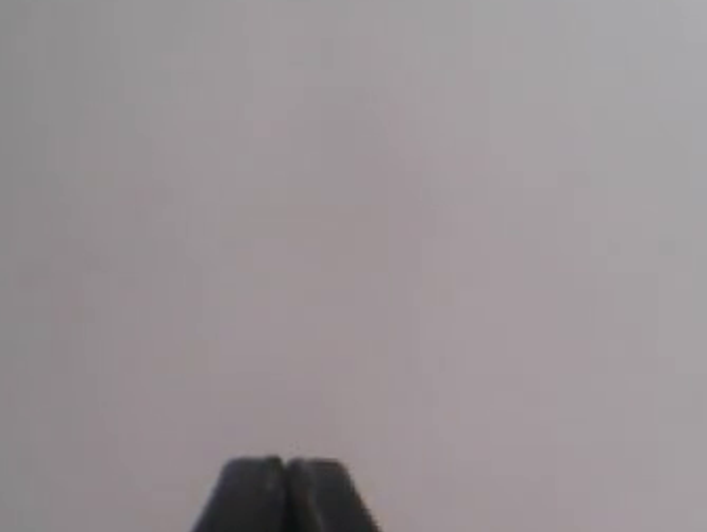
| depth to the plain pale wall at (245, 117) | 63.1 cm. |
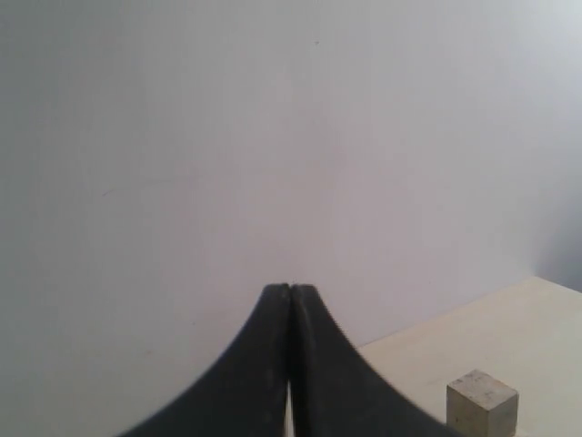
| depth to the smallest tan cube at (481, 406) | 33.5 cm. |
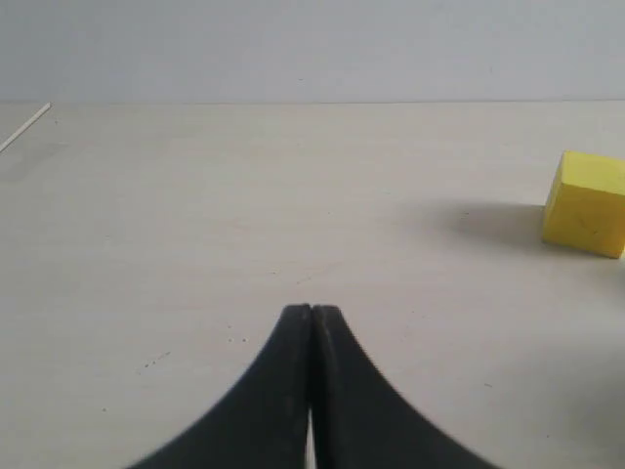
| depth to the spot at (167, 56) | 63.0 cm. |
